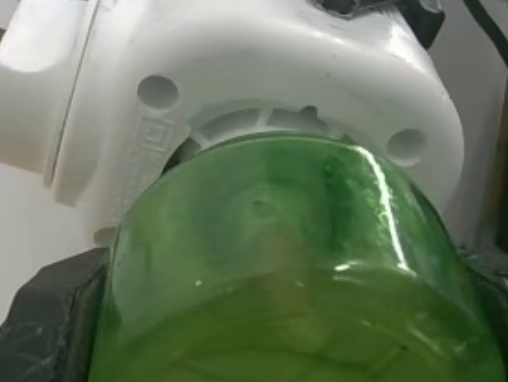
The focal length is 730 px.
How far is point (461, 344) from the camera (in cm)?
6.8
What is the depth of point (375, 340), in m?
0.067
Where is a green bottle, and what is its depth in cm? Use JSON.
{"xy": [298, 377], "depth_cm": 6.9}
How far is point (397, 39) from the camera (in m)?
0.105
